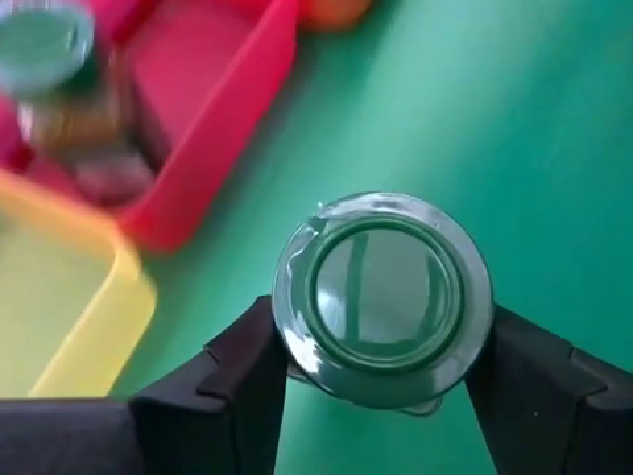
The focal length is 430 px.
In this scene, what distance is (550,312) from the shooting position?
0.226 meters

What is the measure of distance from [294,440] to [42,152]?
17.3 cm

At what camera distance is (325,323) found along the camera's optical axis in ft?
0.268

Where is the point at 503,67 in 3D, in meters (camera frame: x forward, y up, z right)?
(0.292, 0.118, 0.130)

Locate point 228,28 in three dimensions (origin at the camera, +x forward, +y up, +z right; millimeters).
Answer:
(304, 147, -62)

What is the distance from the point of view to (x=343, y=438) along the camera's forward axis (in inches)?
8.02

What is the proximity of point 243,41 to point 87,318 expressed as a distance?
21.6 cm

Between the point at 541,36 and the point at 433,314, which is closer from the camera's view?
the point at 433,314

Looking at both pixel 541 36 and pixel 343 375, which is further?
pixel 541 36

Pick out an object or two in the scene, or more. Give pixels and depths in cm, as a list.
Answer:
- dark green jar (383, 302): 8.2 cm

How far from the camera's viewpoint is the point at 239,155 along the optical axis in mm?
267

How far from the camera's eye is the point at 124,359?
0.710 ft

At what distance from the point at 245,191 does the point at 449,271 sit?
0.189m

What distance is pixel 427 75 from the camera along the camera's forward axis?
290mm

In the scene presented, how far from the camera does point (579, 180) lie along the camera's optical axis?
0.257m

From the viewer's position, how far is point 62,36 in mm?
157

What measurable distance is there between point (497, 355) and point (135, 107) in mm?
179

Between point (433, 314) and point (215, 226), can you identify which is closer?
point (433, 314)
